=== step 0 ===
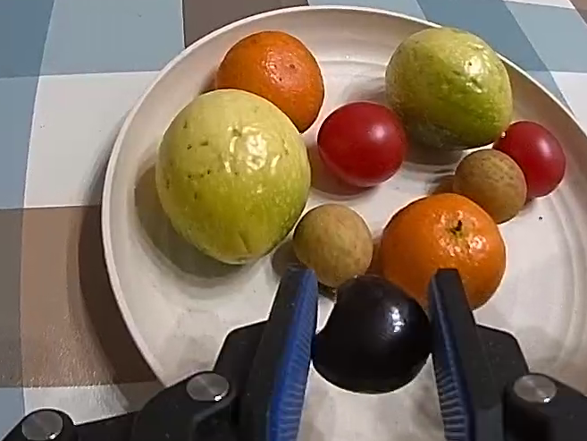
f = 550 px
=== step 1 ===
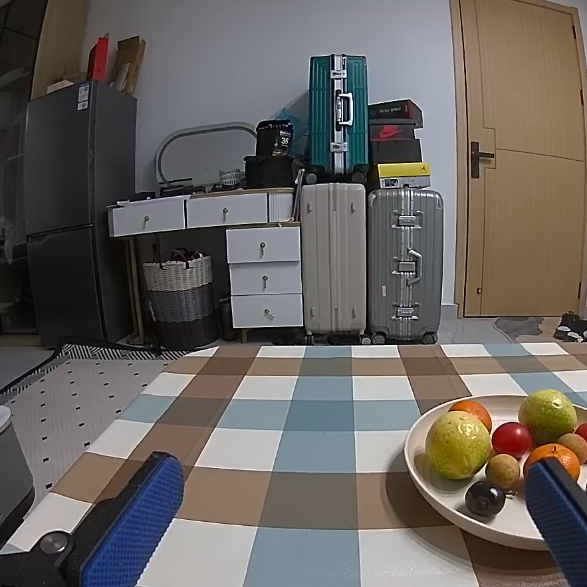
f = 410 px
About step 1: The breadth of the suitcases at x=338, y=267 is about 28.7 cm.
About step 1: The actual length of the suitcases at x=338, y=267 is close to 69.6 cm.
